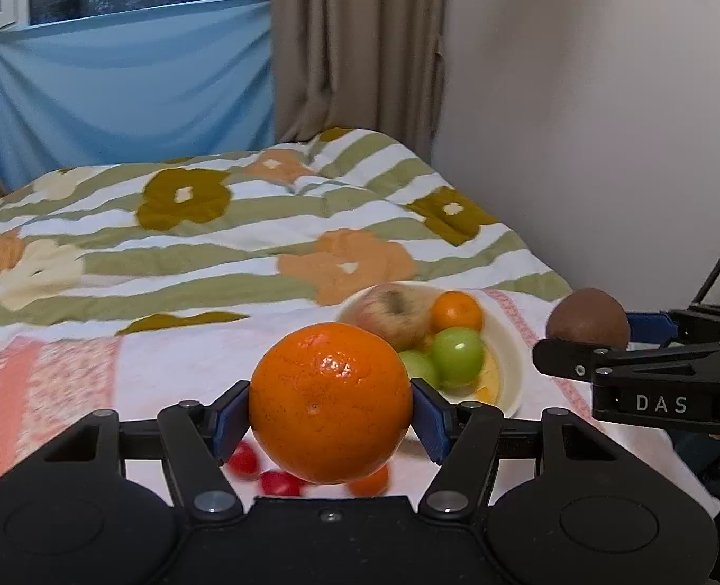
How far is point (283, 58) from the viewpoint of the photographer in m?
1.119

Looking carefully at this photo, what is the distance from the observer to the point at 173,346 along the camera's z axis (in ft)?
1.221

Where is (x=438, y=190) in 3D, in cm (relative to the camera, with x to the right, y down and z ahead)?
(22.5, -28.8, 107.8)

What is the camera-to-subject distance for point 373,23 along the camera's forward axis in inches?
43.08

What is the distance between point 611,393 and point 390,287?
0.846ft

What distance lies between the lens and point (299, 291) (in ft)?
2.395

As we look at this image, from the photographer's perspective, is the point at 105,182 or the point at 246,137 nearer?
the point at 105,182

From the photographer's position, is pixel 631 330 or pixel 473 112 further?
pixel 473 112

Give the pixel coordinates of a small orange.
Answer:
[370,482]

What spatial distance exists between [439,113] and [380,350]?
1508 mm

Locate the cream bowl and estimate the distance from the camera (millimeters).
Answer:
[505,355], 387 millimeters

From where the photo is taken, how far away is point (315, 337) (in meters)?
0.134

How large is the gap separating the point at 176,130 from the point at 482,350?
1396 millimetres

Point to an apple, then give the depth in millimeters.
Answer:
(394, 315), 352 millimeters

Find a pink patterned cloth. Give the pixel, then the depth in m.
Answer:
[47, 381], 0.305 m

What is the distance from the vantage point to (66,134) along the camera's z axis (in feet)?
3.545

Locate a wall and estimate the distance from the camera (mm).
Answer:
[603,117], 784 mm

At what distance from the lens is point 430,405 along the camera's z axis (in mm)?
123

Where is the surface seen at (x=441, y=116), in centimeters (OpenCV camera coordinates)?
(32.9, -68.5, 141.7)

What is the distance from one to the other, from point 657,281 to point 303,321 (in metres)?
0.843

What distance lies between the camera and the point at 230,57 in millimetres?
1208

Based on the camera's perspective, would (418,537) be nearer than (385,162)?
Yes
